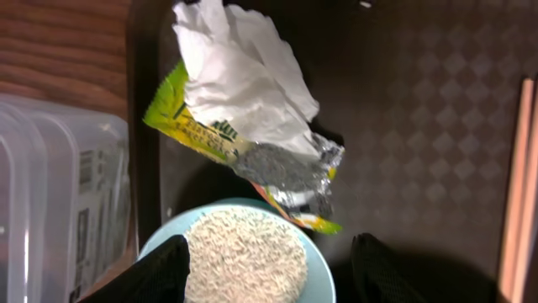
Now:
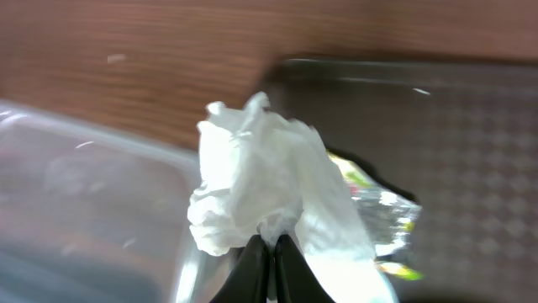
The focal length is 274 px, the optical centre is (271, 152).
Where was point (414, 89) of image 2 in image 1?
[358, 0]
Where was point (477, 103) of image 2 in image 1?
[434, 17]
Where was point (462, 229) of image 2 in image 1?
[411, 174]
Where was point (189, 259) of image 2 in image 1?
hidden
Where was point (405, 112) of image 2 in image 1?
[347, 32]
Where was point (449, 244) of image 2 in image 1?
[396, 192]
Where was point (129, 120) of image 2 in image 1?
out of view
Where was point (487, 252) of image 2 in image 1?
[435, 196]
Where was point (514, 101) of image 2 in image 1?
[477, 12]
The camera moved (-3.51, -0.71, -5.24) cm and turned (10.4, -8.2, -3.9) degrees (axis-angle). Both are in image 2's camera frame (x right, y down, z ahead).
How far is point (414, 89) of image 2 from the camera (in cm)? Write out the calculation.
In image 1: (358, 0)
Lens distortion: small
Corrected for the turn = (358, 0) rotated by (-10.4, 8.2, 3.9) degrees = (403, 60)
Shift in y = 60 - 89 = -29 px
Pixels from centre = 60 - 152 = -92 px
Depth = (focal length * move down - pixels from centre * move ahead) / shift = (274 * (-0.71) - (-92) * (-5.24)) / (-29) = (-194.54 - 482.08) / (-29) = -676.62 / (-29) = 23.3 cm
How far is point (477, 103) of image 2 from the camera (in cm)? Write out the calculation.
In image 1: (434, 17)
Lens distortion: small
Corrected for the turn = (434, 17) rotated by (-10.4, 8.2, 3.9) degrees = (486, 77)
Shift in y = 77 - 103 = -26 px
Pixels from centre = 77 - 152 = -75 px
Depth = (focal length * move down - pixels from centre * move ahead) / shift = (274 * (-0.71) - (-75) * (-5.24)) / (-26) = (-194.54 - 393) / (-26) = -587.54 / (-26) = 22.6 cm
